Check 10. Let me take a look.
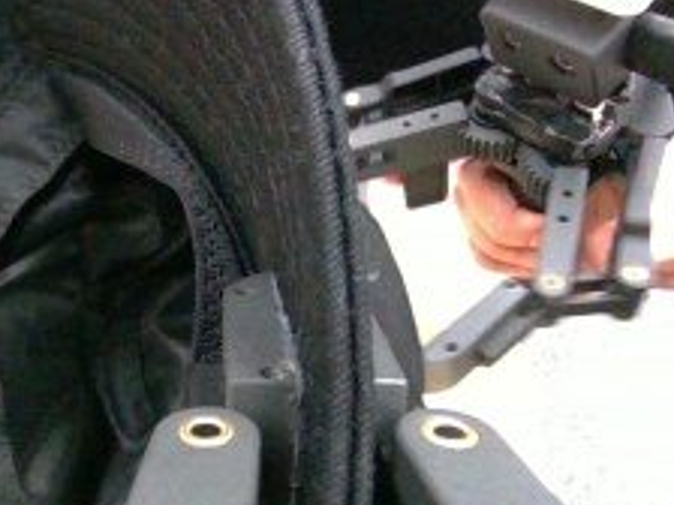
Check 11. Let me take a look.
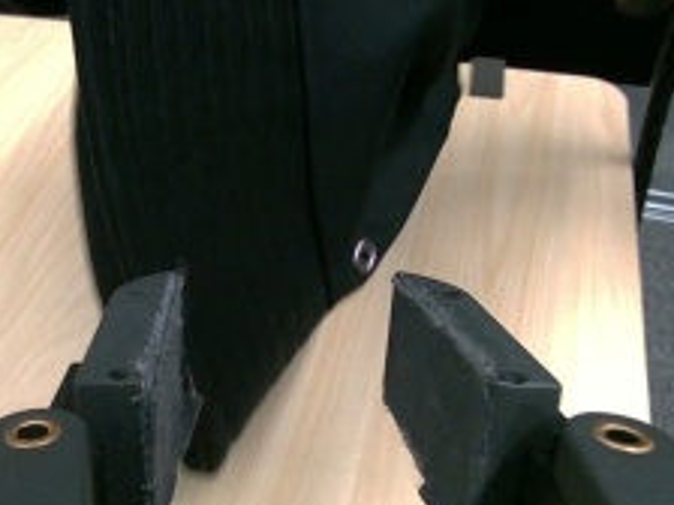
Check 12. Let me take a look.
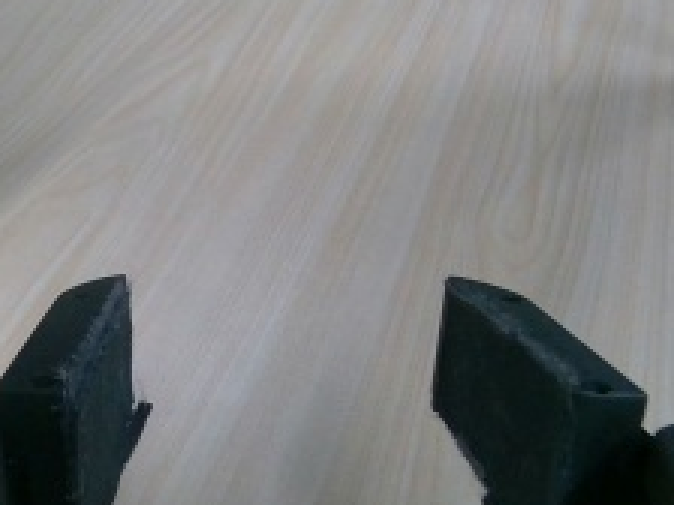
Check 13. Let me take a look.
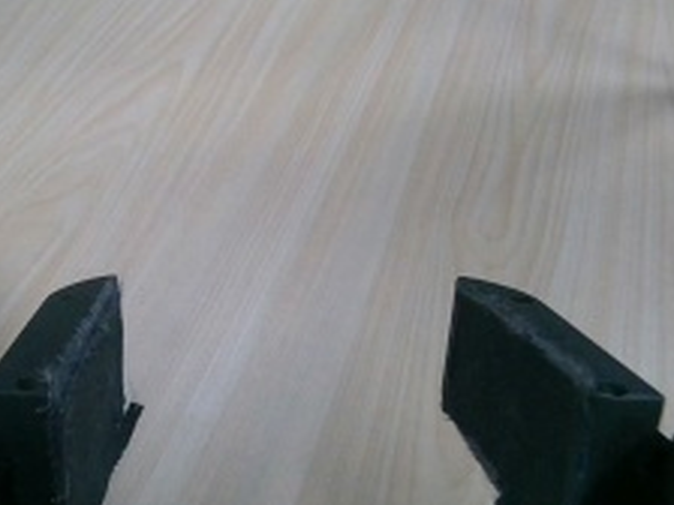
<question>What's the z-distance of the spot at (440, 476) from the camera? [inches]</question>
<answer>7.1</answer>
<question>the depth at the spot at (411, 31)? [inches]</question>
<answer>13.9</answer>
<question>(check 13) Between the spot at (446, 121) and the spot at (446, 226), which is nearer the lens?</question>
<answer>spot at (446, 226)</answer>
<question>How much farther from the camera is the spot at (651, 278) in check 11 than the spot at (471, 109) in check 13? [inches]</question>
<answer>40.6</answer>
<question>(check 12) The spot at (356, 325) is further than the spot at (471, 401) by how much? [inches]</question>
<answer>4.7</answer>
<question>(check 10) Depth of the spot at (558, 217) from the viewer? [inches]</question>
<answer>8.9</answer>
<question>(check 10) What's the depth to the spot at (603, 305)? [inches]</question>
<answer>8.5</answer>
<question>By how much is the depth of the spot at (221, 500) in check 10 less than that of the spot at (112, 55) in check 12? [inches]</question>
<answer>11.4</answer>
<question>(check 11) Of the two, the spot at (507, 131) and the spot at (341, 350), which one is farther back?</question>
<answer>spot at (507, 131)</answer>
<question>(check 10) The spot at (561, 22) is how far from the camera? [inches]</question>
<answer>8.9</answer>
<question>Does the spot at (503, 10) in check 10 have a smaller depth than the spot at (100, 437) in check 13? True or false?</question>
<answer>false</answer>
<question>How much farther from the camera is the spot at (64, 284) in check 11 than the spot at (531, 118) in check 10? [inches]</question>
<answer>3.0</answer>
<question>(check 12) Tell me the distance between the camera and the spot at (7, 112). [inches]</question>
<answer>12.1</answer>
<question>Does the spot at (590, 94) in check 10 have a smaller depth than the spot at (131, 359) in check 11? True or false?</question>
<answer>false</answer>
